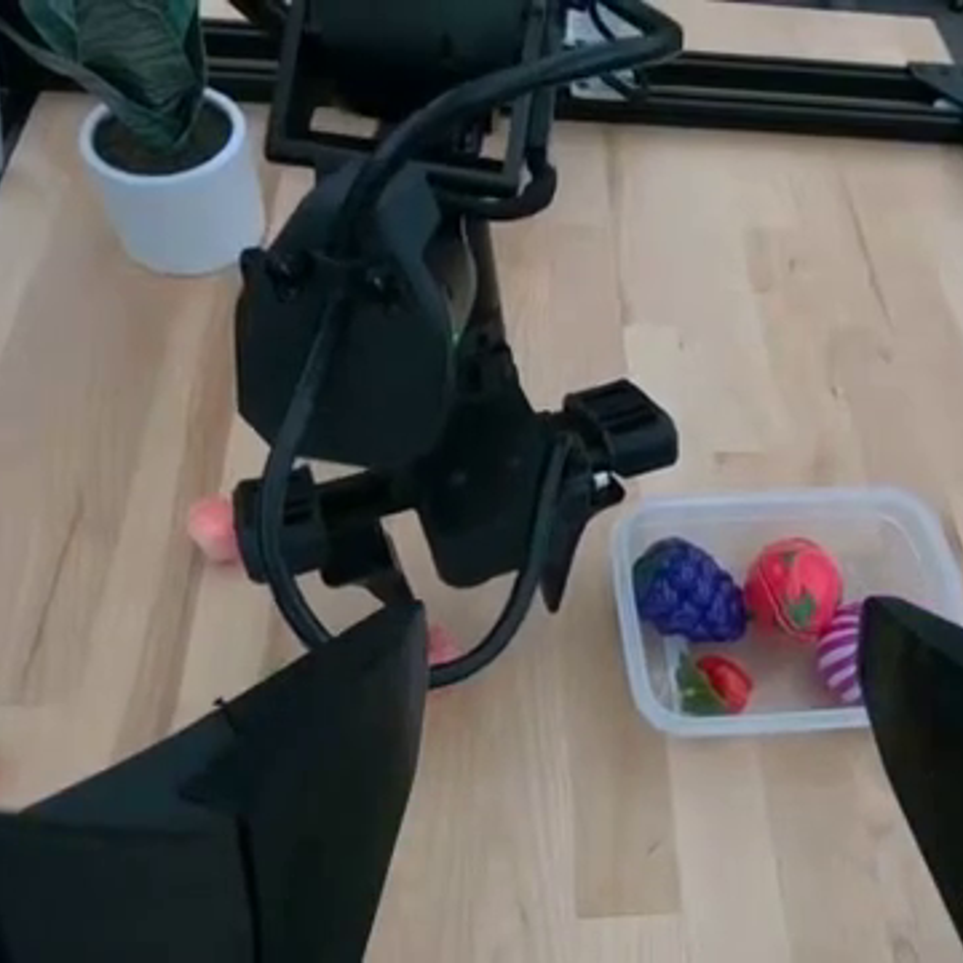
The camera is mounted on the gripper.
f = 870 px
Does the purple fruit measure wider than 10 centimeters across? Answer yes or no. no
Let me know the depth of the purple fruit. about 42.4 centimeters
